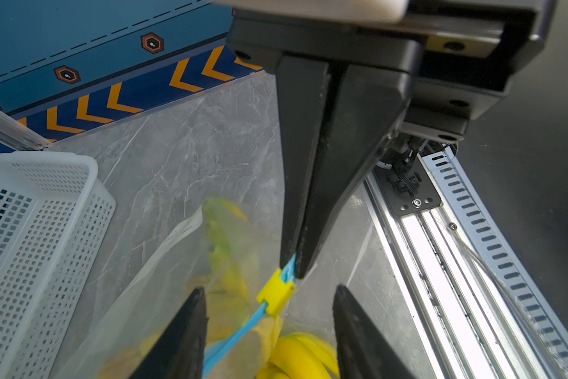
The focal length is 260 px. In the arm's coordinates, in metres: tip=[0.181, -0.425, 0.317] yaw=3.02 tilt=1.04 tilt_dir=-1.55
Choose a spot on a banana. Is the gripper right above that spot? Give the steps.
Banana: pixel (293, 358)
Spot straight below the gripper: (279, 302)
Gap right in the image ≈ -0.030 m (as if seen from straight overhead; perspective puts the point's pixel right of the landing spot)
Gap up in the image ≈ -0.035 m
Image right, in the arm's axes = (cos(yaw), sin(yaw)) = (cos(3.02), sin(3.02)) = (-0.993, 0.121)
Image up, in the arm's axes = (-sin(yaw), cos(yaw)) = (-0.121, -0.993)
Move = gap right * image right + gap up * image up = -0.030 * (-0.993, 0.121) + (-0.035) * (-0.121, -0.993) = (0.034, 0.031) m
New position = tip + move = (0.181, -0.425) + (0.034, 0.031) = (0.215, -0.394) m
Length of the move = sqrt(0.034^2 + 0.031^2) = 0.046 m
Lined up (within 0.02 m)? 0.046 >= 0.02, so no
